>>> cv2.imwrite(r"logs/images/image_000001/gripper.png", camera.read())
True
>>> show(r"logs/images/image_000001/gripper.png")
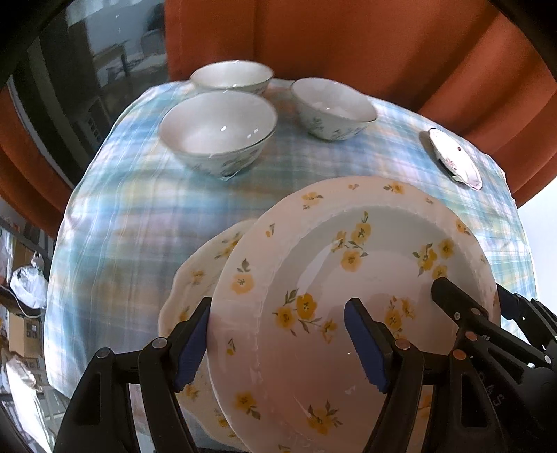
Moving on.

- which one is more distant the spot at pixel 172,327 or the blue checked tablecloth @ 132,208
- The blue checked tablecloth @ 132,208.
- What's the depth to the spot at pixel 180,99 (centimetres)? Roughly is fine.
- ~30 centimetres.
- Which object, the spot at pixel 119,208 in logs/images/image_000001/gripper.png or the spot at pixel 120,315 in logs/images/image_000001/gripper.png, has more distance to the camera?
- The spot at pixel 119,208 in logs/images/image_000001/gripper.png.
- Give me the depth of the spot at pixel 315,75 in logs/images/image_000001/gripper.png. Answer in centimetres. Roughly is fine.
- ~36 centimetres.
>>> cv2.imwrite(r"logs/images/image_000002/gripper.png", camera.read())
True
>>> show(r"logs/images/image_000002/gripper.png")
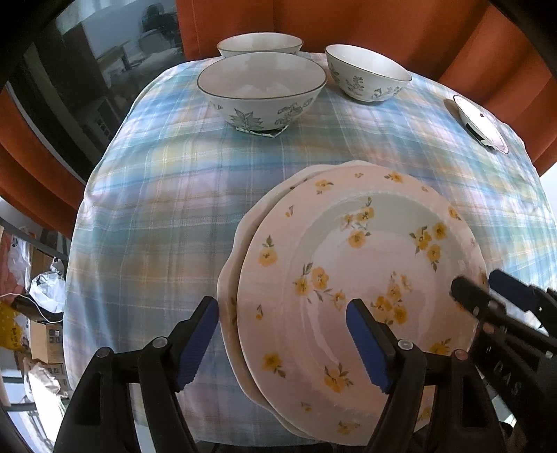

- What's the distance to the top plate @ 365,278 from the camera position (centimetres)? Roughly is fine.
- ~15 centimetres.
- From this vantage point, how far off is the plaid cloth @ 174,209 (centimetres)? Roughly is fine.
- ~18 centimetres.
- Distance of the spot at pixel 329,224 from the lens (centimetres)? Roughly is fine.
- ~14 centimetres.
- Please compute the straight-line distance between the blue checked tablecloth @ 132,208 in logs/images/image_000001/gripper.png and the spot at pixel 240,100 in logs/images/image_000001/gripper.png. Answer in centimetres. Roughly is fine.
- ~18 centimetres.
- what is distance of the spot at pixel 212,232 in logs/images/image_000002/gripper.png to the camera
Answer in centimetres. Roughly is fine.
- ~17 centimetres.
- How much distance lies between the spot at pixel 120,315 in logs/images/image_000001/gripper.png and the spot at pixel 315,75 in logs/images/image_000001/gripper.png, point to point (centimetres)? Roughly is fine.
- ~54 centimetres.
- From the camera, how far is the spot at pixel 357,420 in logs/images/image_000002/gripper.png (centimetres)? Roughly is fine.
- ~9 centimetres.
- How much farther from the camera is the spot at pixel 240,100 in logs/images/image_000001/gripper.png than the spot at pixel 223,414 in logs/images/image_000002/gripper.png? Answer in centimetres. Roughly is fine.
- 9 centimetres.
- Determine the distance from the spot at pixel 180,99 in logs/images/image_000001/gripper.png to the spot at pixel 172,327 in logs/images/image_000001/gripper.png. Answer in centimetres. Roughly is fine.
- ~38 centimetres.
